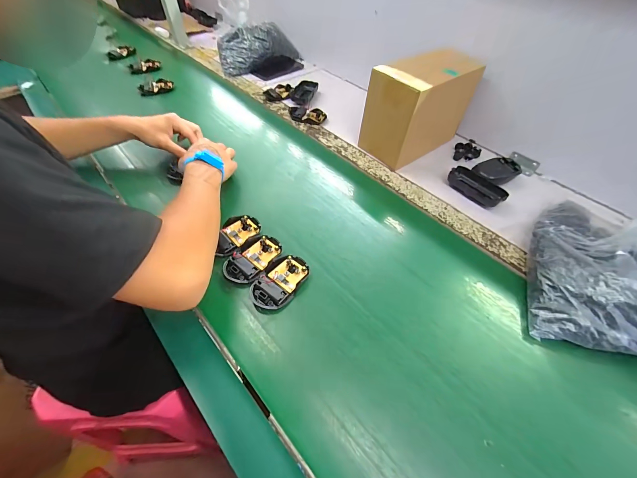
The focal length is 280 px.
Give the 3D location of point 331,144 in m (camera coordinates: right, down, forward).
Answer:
(0.029, -0.218, 0.656)

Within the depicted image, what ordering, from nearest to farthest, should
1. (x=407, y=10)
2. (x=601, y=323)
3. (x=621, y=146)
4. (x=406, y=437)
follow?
(x=406, y=437) < (x=601, y=323) < (x=621, y=146) < (x=407, y=10)

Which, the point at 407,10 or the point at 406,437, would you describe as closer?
the point at 406,437

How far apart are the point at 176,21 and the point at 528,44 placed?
44.15 inches

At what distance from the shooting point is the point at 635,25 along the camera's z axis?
0.606 meters

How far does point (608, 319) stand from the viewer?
35.9 centimetres

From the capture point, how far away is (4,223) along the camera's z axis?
276 mm

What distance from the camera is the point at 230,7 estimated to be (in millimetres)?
819

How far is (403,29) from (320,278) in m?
1.240

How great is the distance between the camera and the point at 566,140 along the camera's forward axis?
2.306 ft

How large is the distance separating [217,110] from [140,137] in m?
0.244

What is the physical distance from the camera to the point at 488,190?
0.550 m

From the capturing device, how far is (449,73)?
51.9cm

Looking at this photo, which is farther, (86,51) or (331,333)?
(86,51)

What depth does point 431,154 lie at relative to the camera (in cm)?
64.3

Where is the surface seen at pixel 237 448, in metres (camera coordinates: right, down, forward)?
(-0.086, 0.220, 0.298)

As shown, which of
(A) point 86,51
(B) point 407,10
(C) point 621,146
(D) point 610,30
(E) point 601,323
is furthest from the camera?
(B) point 407,10

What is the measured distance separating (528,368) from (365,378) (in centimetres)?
21.1

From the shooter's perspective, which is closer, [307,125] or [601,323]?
[601,323]

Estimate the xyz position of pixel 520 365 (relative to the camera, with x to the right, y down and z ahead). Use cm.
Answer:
(25.8, 16.1, 36.2)

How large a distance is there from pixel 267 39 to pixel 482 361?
99.4cm

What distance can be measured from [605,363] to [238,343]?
0.489 meters

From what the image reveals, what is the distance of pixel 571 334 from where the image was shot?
36.5 cm
